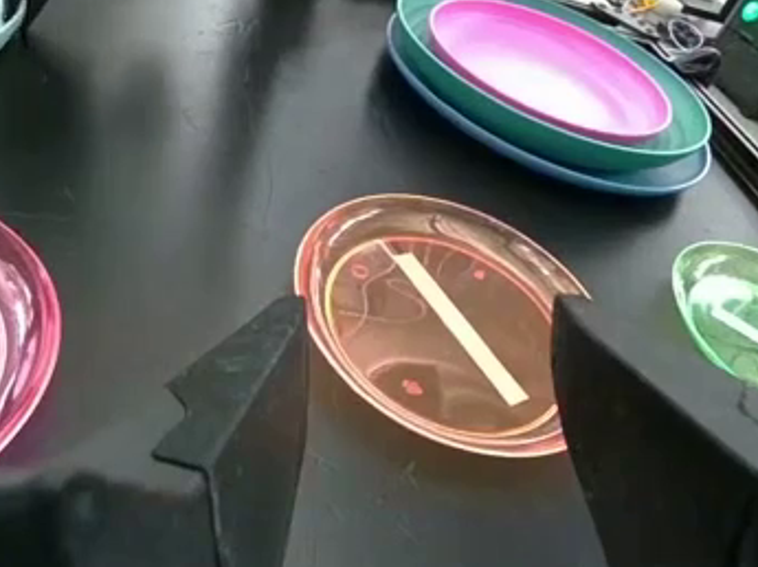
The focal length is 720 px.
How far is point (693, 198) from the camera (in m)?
0.510
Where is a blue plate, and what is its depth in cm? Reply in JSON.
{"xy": [655, 183], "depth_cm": 47.4}
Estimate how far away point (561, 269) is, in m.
0.373
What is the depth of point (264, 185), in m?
0.374
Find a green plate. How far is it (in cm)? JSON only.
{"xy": [592, 154], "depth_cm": 45.1}
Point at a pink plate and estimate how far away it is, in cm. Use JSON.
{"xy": [515, 51], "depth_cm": 55.4}
